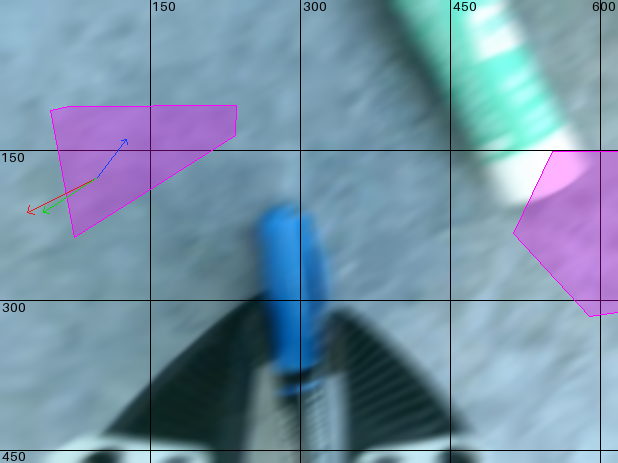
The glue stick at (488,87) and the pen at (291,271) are 6.1 centimetres apart.
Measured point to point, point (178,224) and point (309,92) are 4.7 centimetres apart.
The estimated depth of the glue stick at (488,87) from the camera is 9.6 centimetres.
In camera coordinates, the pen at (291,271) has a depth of 10.6 centimetres.
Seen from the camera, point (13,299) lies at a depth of 11.1 centimetres.
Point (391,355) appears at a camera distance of 10.0 centimetres.
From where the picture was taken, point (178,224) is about 11.1 centimetres away.
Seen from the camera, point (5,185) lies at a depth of 10.6 centimetres.
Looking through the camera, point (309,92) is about 10.8 centimetres away.
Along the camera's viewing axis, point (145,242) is 11.1 centimetres out.
